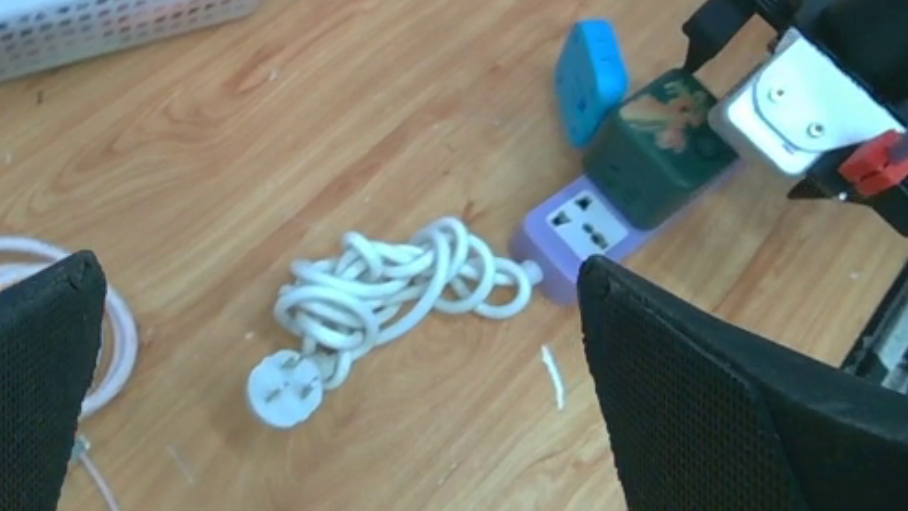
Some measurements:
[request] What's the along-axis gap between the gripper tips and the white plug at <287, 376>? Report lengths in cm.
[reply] 7.7
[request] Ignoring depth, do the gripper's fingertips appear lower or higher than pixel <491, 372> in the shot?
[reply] higher
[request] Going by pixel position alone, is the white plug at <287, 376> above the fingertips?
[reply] no
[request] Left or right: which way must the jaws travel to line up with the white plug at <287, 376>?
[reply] left
